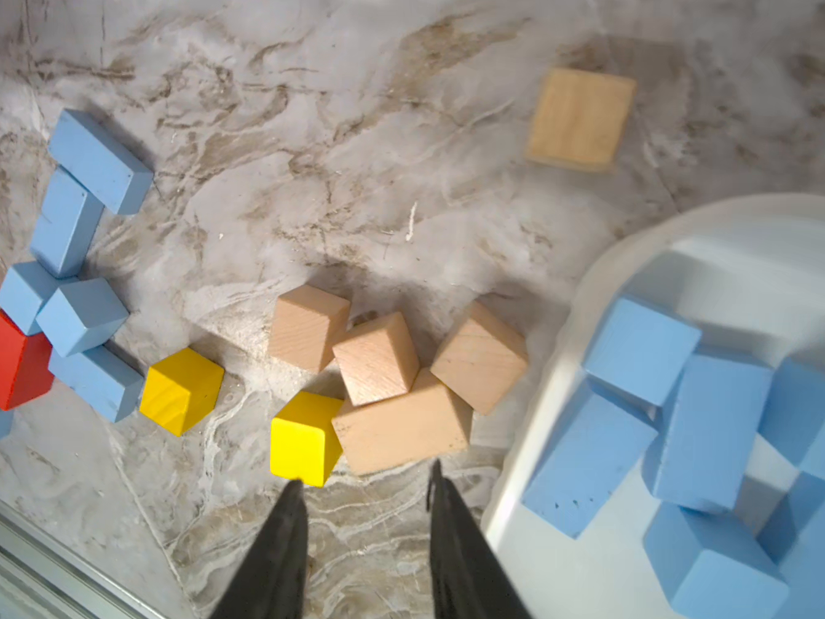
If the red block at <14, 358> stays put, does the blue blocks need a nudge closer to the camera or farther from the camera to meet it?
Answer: farther
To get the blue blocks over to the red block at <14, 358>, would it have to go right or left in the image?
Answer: left
